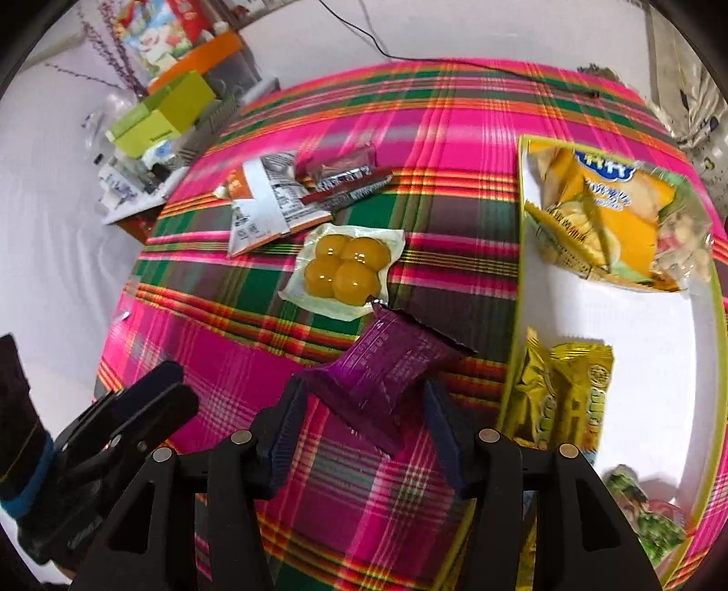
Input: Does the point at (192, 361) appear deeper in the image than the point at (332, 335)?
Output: yes
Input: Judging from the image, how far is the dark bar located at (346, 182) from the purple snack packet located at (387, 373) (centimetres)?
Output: Somewhere around 13.3 cm.
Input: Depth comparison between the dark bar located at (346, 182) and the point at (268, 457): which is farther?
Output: Farther: the dark bar located at (346, 182)
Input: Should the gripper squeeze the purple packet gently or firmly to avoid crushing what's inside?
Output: Gently
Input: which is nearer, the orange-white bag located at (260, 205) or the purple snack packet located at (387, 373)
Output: The purple snack packet is nearer the lens.
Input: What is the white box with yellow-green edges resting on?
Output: A plaid tablecloth
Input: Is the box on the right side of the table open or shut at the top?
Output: Open
